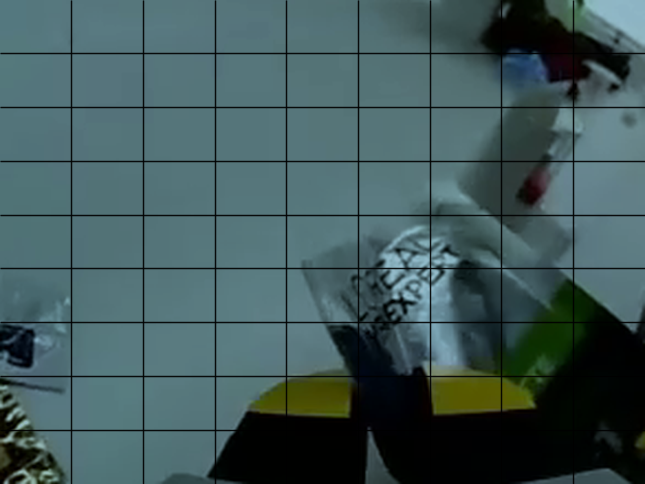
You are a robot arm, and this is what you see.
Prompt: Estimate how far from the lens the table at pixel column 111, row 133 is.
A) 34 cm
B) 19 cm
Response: A

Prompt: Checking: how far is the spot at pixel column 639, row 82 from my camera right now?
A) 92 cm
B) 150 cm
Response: B

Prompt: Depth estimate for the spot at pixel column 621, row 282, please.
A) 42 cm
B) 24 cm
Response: A

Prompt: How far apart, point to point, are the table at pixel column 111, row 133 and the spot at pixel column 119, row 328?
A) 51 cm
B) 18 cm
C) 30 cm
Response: B

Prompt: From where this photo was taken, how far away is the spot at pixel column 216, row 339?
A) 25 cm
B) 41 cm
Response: A

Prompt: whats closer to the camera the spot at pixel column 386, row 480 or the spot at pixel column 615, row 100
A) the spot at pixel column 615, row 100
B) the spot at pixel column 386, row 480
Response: B

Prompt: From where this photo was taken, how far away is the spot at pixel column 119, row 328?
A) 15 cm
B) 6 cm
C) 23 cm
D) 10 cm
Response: C

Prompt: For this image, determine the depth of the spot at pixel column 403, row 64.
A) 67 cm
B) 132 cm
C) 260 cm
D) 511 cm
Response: A

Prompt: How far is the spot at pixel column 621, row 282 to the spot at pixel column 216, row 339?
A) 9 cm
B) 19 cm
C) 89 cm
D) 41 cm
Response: D

